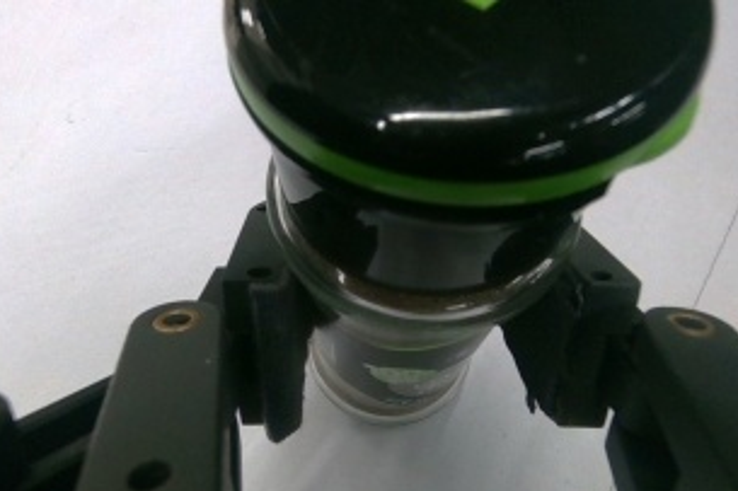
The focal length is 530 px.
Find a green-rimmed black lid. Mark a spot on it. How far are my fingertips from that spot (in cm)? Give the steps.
Where the fingertips would meet: pixel (393, 267), depth ~ 10.8 cm
Green-rimmed black lid: pixel (453, 102), depth ~ 3.5 cm
Forward = object depth - fingertip depth = 3.5 - 10.8 = -7.3 cm
Right of the fingertips ~ 0.1 cm
Down from the fingertips ~ -0.8 cm
Straight-line distance = sqrt(forward**2 + right**2 + down**2) = sqrt((-7.3)**2 + 0.1**2 + (-0.8)**2) = 7.3 cm
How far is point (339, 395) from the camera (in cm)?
11.4
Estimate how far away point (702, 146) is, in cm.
17.3
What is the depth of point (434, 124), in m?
0.035
